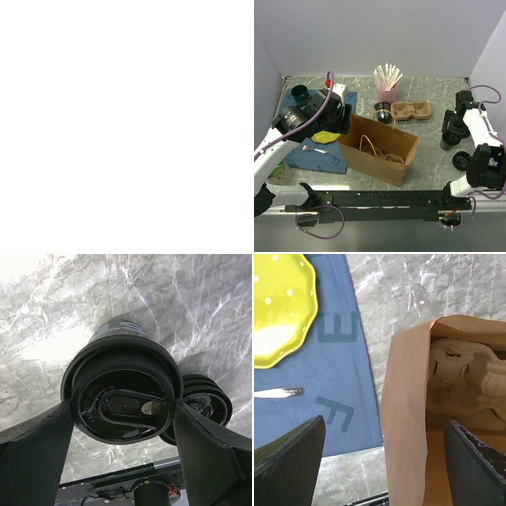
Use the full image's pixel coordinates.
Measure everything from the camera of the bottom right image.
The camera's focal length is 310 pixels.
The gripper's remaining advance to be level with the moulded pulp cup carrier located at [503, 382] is 18.8 cm.
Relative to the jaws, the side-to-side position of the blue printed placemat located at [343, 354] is 7.1 cm left.
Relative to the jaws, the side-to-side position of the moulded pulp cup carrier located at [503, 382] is 14.7 cm right.
